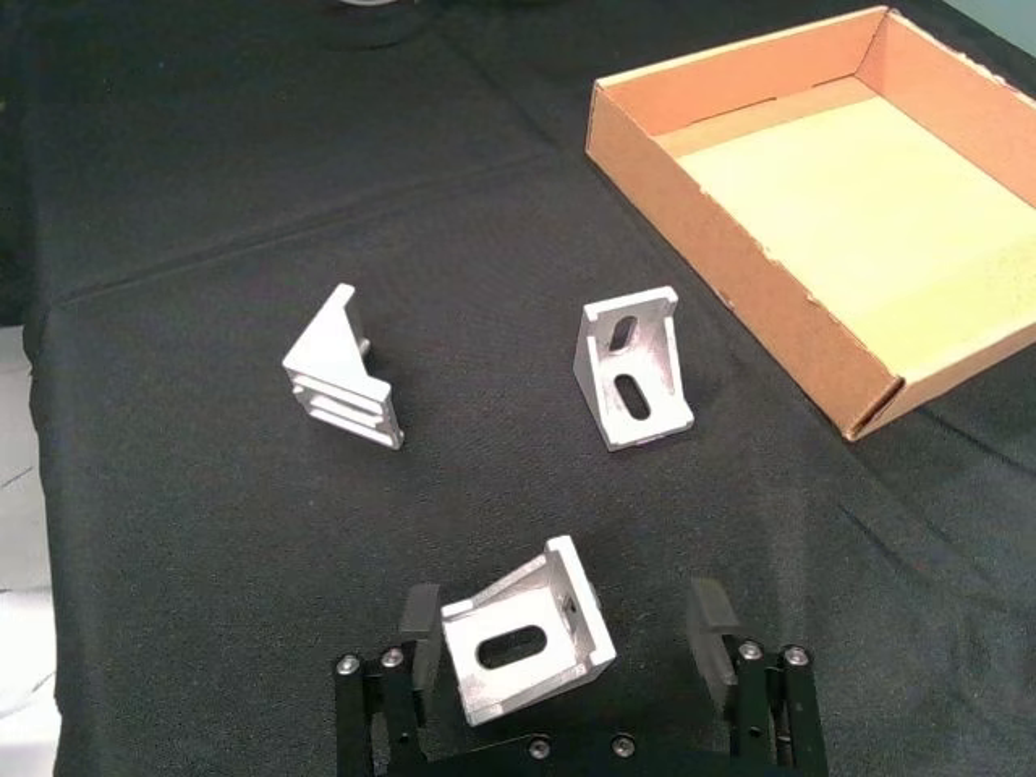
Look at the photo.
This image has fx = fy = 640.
Along the camera's viewing axis, the bracket is 198 millimeters out.
The bracket measures 36 millimeters across.
